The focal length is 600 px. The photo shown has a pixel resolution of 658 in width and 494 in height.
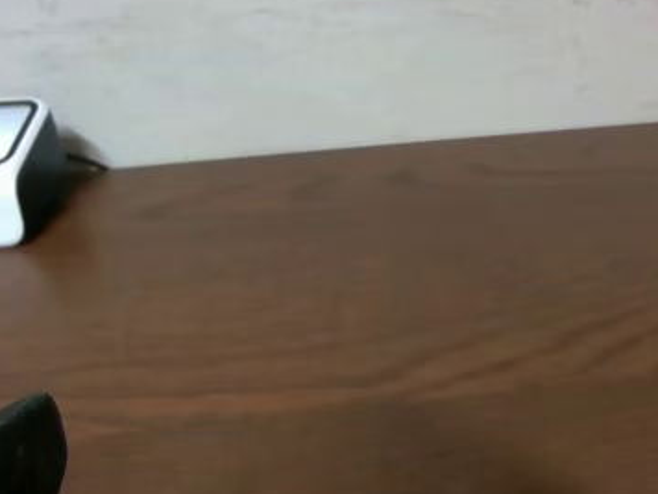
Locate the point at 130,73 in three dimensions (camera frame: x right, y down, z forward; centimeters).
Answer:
(-17.9, -15.8, 54.8)

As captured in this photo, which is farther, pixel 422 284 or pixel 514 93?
pixel 514 93

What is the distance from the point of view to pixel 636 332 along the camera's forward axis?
0.347 m

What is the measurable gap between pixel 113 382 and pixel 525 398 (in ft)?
0.758

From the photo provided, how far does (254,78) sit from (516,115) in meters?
0.258

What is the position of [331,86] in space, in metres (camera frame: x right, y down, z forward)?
(0.003, -0.151, 0.560)

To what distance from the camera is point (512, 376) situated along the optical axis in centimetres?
32.8

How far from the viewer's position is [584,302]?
374 mm

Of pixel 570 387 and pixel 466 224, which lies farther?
pixel 466 224

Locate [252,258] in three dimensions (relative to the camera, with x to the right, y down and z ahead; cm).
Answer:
(-5.6, 0.8, 45.1)

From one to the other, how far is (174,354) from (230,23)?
30.6 centimetres

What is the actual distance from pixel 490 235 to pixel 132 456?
0.935 ft

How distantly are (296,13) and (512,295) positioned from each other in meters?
0.310

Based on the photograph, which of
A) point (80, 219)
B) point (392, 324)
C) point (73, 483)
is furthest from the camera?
point (80, 219)

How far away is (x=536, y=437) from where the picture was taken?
292mm

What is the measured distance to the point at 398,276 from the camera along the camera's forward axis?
0.415 meters

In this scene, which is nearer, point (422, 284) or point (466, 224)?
point (422, 284)

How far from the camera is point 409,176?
54.2 centimetres

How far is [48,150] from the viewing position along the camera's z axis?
1.736 ft

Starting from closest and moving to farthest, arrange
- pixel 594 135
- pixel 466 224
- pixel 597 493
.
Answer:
1. pixel 597 493
2. pixel 466 224
3. pixel 594 135

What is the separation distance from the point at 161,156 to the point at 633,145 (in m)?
0.459

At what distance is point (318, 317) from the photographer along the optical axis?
38.6cm

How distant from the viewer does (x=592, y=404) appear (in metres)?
0.306
